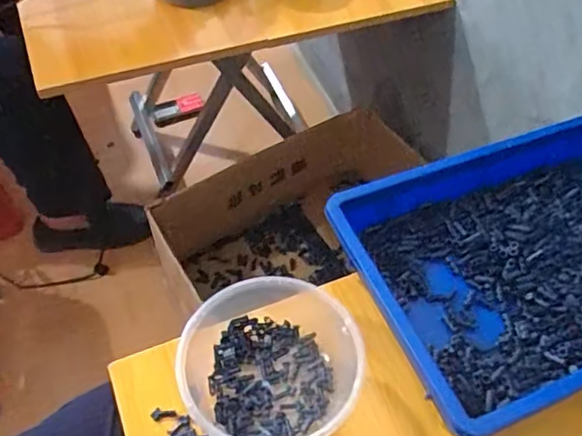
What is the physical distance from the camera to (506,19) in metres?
0.82

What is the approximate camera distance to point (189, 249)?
1134 millimetres

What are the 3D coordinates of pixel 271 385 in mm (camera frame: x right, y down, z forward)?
(-16, 142, 491)

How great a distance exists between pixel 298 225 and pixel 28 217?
52.0cm

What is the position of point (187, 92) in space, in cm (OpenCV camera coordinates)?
(-25.3, -31.0, 143.7)

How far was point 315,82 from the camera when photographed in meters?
1.53

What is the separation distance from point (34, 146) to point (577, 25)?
88.0cm

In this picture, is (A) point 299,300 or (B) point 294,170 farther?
(B) point 294,170

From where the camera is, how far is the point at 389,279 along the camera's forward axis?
21.71 inches

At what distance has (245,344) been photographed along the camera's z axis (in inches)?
20.16

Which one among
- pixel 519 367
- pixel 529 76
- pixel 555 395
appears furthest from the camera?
pixel 529 76

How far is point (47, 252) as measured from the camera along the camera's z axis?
1.15 meters

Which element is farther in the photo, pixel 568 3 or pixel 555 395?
pixel 568 3

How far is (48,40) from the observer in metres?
0.89

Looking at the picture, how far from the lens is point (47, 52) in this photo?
0.90 m

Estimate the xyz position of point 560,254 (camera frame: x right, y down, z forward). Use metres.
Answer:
(0.263, 0.036, 0.553)

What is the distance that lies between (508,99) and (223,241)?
60.0 centimetres

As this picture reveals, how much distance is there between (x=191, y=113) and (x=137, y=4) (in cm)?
56.9

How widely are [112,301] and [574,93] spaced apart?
0.89 m

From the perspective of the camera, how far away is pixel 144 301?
45.26 inches

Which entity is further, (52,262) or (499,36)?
(52,262)

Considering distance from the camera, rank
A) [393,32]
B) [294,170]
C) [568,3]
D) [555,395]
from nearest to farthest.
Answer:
[555,395], [568,3], [294,170], [393,32]

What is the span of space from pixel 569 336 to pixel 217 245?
0.77m
